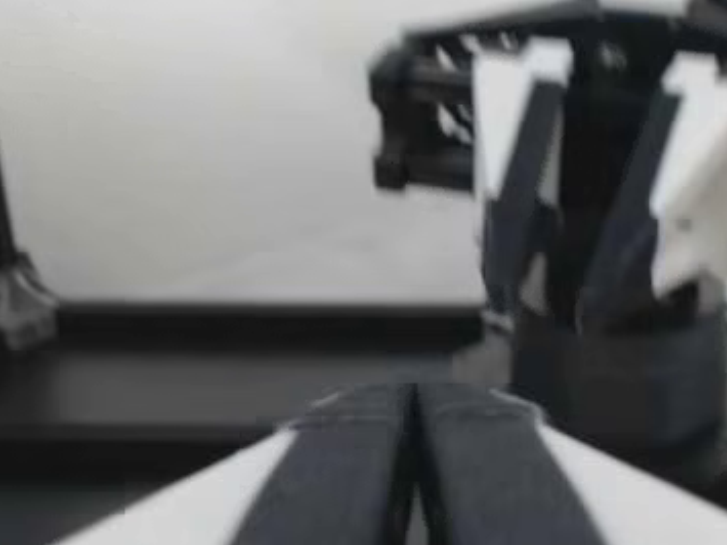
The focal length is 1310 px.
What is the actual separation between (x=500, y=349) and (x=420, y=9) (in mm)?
226

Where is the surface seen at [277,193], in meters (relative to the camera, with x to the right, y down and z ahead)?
(-0.056, -0.052, 0.868)

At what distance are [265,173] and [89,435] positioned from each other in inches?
9.32

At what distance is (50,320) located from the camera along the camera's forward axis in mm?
800

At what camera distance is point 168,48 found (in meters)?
0.82

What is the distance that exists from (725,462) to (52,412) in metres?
0.37

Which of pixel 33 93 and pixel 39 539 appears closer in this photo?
pixel 39 539

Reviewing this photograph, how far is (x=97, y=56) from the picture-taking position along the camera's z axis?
818mm

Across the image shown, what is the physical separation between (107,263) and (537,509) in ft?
2.67

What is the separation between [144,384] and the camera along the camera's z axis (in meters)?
0.76

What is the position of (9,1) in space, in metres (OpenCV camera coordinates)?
(-0.210, -0.161, 0.799)

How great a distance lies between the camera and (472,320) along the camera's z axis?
79.4cm

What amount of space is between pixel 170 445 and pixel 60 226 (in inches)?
8.62

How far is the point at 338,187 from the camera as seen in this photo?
871 mm

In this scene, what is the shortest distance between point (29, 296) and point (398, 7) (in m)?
0.29

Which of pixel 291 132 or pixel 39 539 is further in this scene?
pixel 291 132

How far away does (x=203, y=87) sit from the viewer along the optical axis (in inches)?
32.81

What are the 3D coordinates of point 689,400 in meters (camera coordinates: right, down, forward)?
(0.168, 0.066, 0.667)

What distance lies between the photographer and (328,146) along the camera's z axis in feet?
2.82

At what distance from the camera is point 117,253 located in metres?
0.87
